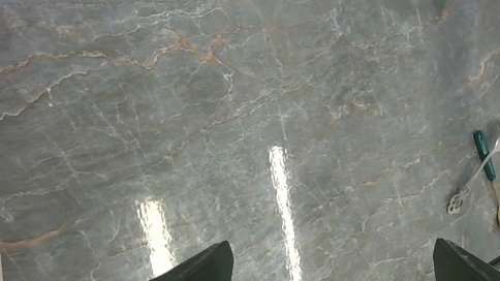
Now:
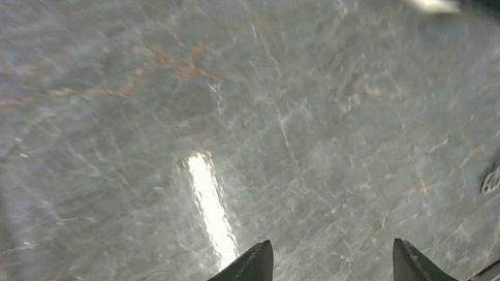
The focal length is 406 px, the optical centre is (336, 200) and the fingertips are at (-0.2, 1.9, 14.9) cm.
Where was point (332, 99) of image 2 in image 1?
[325, 105]
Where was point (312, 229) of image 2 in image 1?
[301, 221]
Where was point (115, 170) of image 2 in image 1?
[131, 134]
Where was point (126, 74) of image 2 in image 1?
[152, 50]
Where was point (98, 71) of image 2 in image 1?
[129, 43]
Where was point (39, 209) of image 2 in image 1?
[55, 157]
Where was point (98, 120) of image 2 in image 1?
[122, 85]
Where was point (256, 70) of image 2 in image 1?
[264, 68]
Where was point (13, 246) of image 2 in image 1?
[25, 190]
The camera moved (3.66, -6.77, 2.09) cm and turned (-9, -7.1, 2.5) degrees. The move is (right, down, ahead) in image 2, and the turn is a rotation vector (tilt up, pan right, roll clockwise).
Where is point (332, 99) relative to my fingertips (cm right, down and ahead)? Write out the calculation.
Same point in image 1: (325, 105)
Lens distortion: small
With the camera's turn undone = (325, 105) rotated by (9, 7.1, -2.5) degrees = (370, 33)
Parallax in y = 33 − 99 = -66 px
Pixels from centre = 33 − 200 = -167 px
Depth = (focal length × move down − pixels from centre × move ahead) ÷ parallax = (406 × (-6.77) − (-167) × 2.09) ÷ (-66) = (-2748.62 − (-349.03)) ÷ (-66) = -2399.59 ÷ (-66) = 36.4 cm
Right of the camera = (x − centre x) × depth ÷ focal length = (332 − 336) × 36.4 ÷ 406 = -0.4 cm
Down from the camera = (y − centre y) × depth ÷ focal length = (99 − 200) × 36.4 ÷ 406 = -9.1 cm
From the fingertips = (right, down, depth) − fingertips = (-0.4, -9.1, 36.4) − (-0.2, 1.9, 14.9) = (-0.2, -11.0, 21.5) cm
Between the fingers? no
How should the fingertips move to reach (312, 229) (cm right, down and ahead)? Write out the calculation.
Same point in image 1: (301, 221)
Lens distortion: small
With the camera's turn undone = (301, 221) rotated by (9, 7.1, -2.5) degrees = (351, 157)
Parallax in y = 157 − 229 = -72 px
Pixels from centre = 157 − 200 = -43 px
Depth = (focal length × move down − pixels from centre × move ahead) ÷ parallax = (406 × (-6.77) − (-43) × 2.09) ÷ (-72) = (-2748.62 − (-89.87)) ÷ (-72) = -2658.75 ÷ (-72) = 36.9 cm
Right of the camera = (x − centre x) × depth ÷ focal length = (312 − 336) × 36.9 ÷ 406 = -2.2 cm
Down from the camera = (y − centre y) × depth ÷ focal length = (229 − 200) × 36.9 ÷ 406 = 2.6 cm
From the fingertips = (right, down, depth) − fingertips = (-2.2, 2.6, 36.9) − (-0.2, 1.9, 14.9) = (-2.0, 0.7, 22.0) cm
Between the fingers? no
